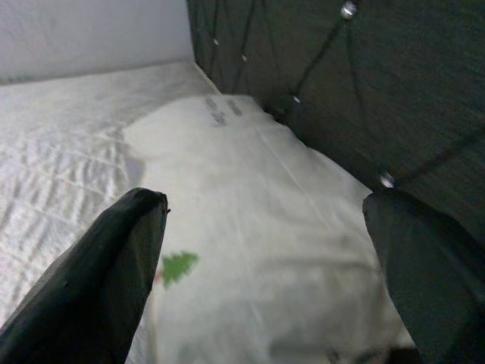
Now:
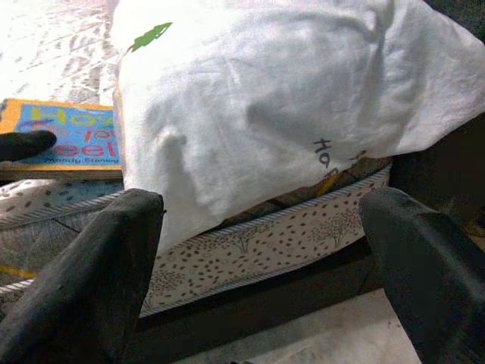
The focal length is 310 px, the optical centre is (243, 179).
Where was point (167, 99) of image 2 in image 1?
[197, 339]
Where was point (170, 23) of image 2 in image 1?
[197, 256]
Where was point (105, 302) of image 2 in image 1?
on the gripper
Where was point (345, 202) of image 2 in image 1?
out of view
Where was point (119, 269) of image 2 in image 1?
on the gripper
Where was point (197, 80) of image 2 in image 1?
[224, 321]
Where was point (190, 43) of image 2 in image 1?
[217, 284]
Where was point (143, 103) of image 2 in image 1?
[176, 342]
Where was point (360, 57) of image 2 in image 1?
[365, 291]
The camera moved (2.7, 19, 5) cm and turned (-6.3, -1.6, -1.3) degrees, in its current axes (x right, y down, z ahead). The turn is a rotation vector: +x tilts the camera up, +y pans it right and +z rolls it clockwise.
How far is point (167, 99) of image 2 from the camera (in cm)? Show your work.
In image 1: (197, 339)
Lens distortion: small
Corrected for the turn = (197, 339) rotated by (6.3, 1.6, 1.3) degrees = (205, 297)
Shift in y = 297 − 99 = 198 px
Pixels from centre = 297 − 179 = 118 px
Depth = (focal length × move down − pixels from centre × move ahead) ÷ shift = (310 × 19 − 118 × 5) ÷ 198 = (5890 − 590) ÷ 198 = 5300 ÷ 198 = 26.8 cm
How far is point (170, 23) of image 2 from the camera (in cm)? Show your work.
In image 1: (197, 256)
Lens distortion: small
Corrected for the turn = (197, 256) rotated by (6.3, 1.6, 1.3) degrees = (205, 219)
Shift in y = 219 − 23 = 196 px
Pixels from centre = 219 − 179 = 40 px
Depth = (focal length × move down − pixels from centre × move ahead) ÷ shift = (310 × 19 − 40 × 5) ÷ 196 = (5890 − 200) ÷ 196 = 5690 ÷ 196 = 29.0 cm
